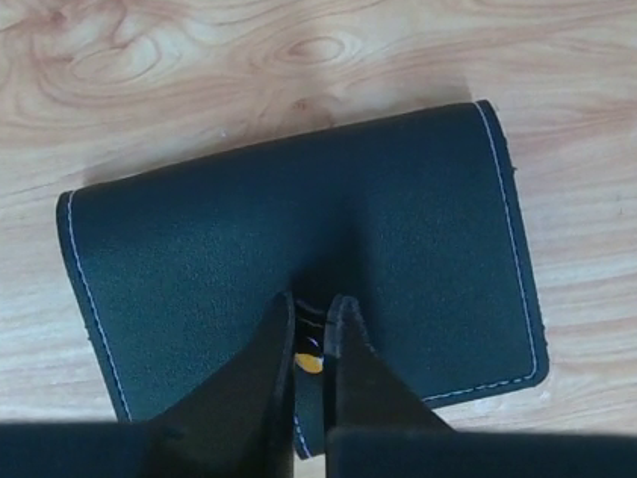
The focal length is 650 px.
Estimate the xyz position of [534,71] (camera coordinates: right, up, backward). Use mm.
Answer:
(55, 43, -163)

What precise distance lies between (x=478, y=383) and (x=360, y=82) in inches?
3.17

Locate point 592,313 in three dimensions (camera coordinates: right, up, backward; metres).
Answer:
(0.075, -0.021, -0.175)

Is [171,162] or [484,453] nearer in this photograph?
[484,453]

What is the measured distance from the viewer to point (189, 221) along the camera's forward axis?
15.3cm

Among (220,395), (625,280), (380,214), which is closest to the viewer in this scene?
(220,395)

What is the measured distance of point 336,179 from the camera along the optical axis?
15.2 centimetres

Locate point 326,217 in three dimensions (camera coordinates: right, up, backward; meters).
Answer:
(0.002, 0.005, -0.153)

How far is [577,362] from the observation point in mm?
178

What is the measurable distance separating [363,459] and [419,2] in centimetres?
14.6

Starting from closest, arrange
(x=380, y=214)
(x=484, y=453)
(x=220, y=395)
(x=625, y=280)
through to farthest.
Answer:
(x=484, y=453), (x=220, y=395), (x=380, y=214), (x=625, y=280)

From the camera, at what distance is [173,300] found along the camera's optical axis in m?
0.156

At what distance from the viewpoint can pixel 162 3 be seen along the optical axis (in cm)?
16.0

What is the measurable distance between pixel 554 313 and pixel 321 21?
9.9 centimetres

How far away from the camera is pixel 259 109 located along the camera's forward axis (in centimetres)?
16.5

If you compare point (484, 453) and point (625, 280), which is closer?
point (484, 453)

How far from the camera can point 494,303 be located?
156 mm

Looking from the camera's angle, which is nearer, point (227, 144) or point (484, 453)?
point (484, 453)

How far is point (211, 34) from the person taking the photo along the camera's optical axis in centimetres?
16.1

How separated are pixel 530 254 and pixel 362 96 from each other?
5.7 centimetres

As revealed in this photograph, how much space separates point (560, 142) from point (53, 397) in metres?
0.152

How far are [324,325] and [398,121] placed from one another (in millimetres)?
58

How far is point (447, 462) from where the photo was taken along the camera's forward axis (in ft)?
0.107
